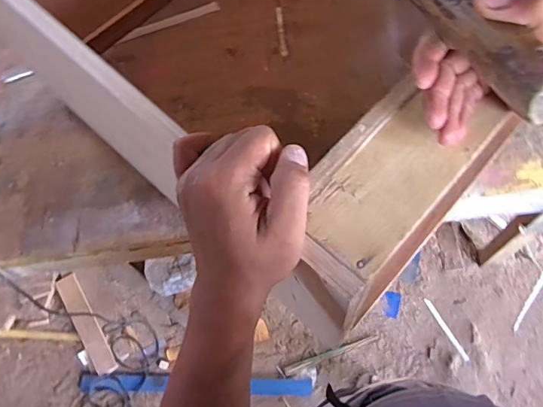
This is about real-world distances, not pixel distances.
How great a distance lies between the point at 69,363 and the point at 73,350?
4.3 cm

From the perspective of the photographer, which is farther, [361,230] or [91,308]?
[91,308]

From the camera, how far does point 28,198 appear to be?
89.9 cm

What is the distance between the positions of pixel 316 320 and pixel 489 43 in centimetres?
130.9

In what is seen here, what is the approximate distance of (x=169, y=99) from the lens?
0.979 metres

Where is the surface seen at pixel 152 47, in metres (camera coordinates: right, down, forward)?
(-0.274, -0.365, 1.035)

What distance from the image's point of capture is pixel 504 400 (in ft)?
4.198

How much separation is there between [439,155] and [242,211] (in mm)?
163

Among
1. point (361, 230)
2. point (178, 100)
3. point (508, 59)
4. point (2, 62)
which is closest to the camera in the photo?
point (508, 59)

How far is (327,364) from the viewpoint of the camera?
142.1cm

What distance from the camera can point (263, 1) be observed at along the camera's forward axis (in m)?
1.083

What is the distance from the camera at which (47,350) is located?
4.995 feet

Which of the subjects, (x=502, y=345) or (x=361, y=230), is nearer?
(x=361, y=230)

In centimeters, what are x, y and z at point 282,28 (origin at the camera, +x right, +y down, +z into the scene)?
(2.7, -41.8, 103.8)

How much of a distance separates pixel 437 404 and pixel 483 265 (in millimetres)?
1134

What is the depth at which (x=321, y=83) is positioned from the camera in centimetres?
95.4

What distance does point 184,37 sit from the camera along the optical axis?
1.047 meters

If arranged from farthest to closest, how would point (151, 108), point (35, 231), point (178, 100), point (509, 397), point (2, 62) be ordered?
1. point (509, 397)
2. point (2, 62)
3. point (178, 100)
4. point (35, 231)
5. point (151, 108)

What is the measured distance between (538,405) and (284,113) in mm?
1163

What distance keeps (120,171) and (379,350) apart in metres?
0.988

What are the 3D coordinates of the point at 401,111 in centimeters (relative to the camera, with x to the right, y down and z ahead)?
(10.5, -7.4, 34.4)

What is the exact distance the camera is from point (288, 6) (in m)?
1.060

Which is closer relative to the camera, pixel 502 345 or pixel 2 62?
pixel 2 62
